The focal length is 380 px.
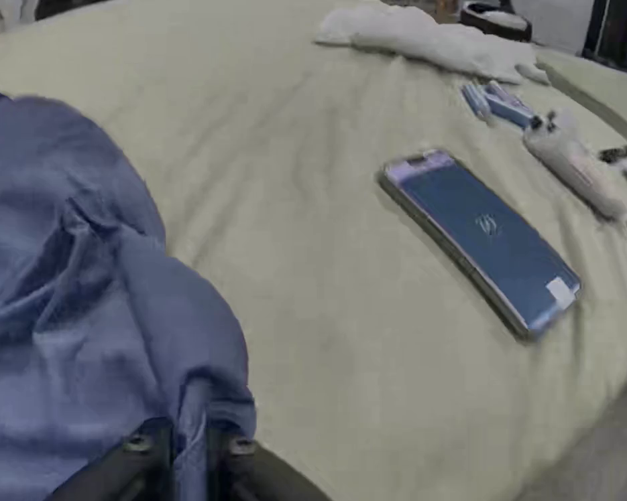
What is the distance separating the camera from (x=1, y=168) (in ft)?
0.70

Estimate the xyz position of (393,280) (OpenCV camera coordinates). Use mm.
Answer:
(46, 16, 216)

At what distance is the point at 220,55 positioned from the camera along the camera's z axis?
42.4 cm

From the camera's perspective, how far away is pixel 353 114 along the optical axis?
1.116ft

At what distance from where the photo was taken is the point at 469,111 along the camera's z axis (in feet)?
1.26

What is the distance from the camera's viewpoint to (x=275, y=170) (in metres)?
0.27

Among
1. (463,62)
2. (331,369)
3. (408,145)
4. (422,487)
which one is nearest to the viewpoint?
(422,487)

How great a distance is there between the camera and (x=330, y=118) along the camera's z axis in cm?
32.9

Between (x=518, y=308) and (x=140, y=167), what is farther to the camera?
(x=140, y=167)

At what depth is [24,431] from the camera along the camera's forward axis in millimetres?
140

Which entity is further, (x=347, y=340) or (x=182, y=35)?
(x=182, y=35)

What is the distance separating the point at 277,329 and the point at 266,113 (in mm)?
213

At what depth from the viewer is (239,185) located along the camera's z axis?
25.2cm

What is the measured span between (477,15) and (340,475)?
4.10 meters

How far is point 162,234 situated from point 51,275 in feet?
0.26

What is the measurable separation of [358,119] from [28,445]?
346 millimetres

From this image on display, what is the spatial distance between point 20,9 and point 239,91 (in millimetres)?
1359

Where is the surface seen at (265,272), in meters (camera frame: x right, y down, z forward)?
(-0.026, 0.012, 0.207)

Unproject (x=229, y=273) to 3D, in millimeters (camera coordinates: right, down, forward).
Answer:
(-45, 13, 203)

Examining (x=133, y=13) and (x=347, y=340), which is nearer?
(x=347, y=340)

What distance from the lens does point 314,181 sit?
0.869 feet

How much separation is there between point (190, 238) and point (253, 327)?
70mm

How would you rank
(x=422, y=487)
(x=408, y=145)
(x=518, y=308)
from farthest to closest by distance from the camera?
(x=408, y=145) → (x=518, y=308) → (x=422, y=487)
